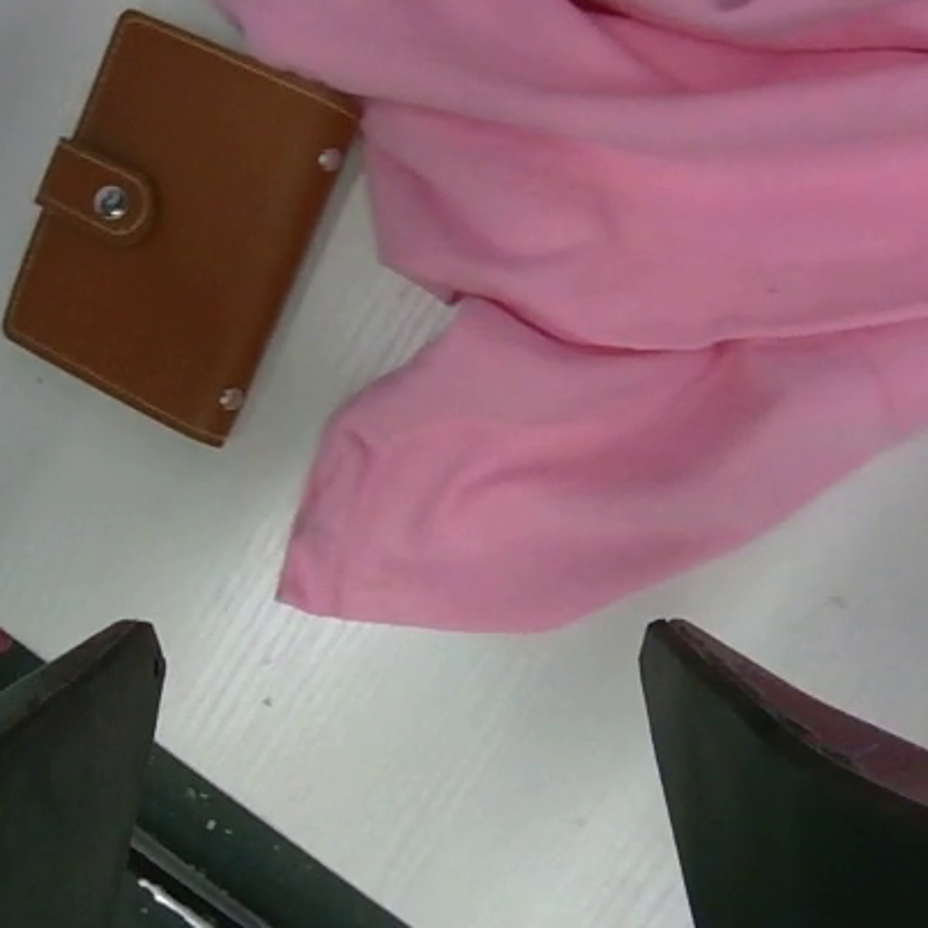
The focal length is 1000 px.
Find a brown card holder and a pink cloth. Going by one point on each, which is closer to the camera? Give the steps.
Brown card holder: at (192, 176), depth ≈ 28.1 cm
Pink cloth: at (788, 199), depth ≈ 24.1 cm
Compare the depths: 24.1 < 28.1
Closer: pink cloth
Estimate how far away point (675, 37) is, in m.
0.232
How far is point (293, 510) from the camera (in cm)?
30.0
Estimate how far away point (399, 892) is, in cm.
30.2
